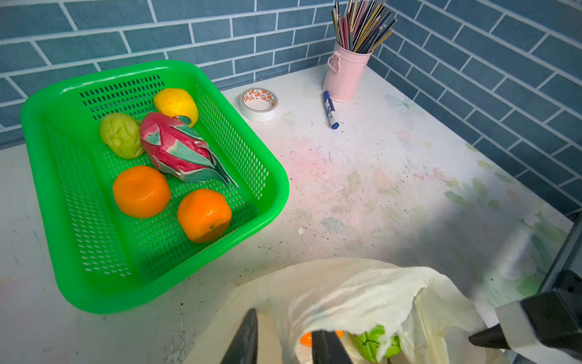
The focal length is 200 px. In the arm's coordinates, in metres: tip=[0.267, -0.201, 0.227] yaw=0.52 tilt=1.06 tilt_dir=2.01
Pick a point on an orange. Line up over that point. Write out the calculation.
Orange: pixel (142, 193)
Where the gripper would land: (258, 335)
Offset right in the picture ~ -0.180 m
Offset up in the picture ~ 0.162 m
Picture right, in the arm's axes = (cos(yaw), sin(yaw)) = (cos(0.52), sin(0.52)) = (0.868, 0.497)
Picture up, in the arm's axes = (-sin(yaw), cos(yaw)) = (-0.497, 0.868)
Move = offset right * picture right + offset up * picture up = -0.180 * (0.868, 0.497) + 0.162 * (-0.497, 0.868) = (-0.237, 0.051) m
Target = tip + move = (0.267, -0.201) + (-0.237, 0.051) = (0.030, -0.150) m
Length of the move = sqrt((-0.237)**2 + 0.051**2) = 0.242 m
Lined up already (within 0.02 m)? 0.242 >= 0.02, so no
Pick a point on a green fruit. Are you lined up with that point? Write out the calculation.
Green fruit: pixel (118, 126)
Where the gripper would land: (258, 335)
Offset right in the picture ~ -0.251 m
Offset up in the picture ~ 0.273 m
Picture right, in the arm's axes = (cos(yaw), sin(yaw)) = (cos(0.52), sin(0.52)) = (0.868, 0.497)
Picture up, in the arm's axes = (-sin(yaw), cos(yaw)) = (-0.497, 0.868)
Move = offset right * picture right + offset up * picture up = -0.251 * (0.868, 0.497) + 0.273 * (-0.497, 0.868) = (-0.354, 0.112) m
Target = tip + move = (0.267, -0.201) + (-0.354, 0.112) = (-0.087, -0.089) m
Length of the move = sqrt((-0.354)**2 + 0.112**2) = 0.371 m
Lined up (within 0.02 m)? 0.371 >= 0.02, so no
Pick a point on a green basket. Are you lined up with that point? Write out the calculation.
Green basket: pixel (120, 258)
Where the gripper would land: (258, 335)
Offset right in the picture ~ -0.193 m
Offset up in the picture ~ 0.083 m
Picture right, in the arm's axes = (cos(yaw), sin(yaw)) = (cos(0.52), sin(0.52)) = (0.868, 0.497)
Picture up, in the arm's axes = (-sin(yaw), cos(yaw)) = (-0.497, 0.868)
Move = offset right * picture right + offset up * picture up = -0.193 * (0.868, 0.497) + 0.083 * (-0.497, 0.868) = (-0.209, -0.024) m
Target = tip + move = (0.267, -0.201) + (-0.209, -0.024) = (0.058, -0.225) m
Length of the move = sqrt((-0.209)**2 + (-0.024)**2) = 0.210 m
Lined up (within 0.02 m)? 0.210 >= 0.02, so no
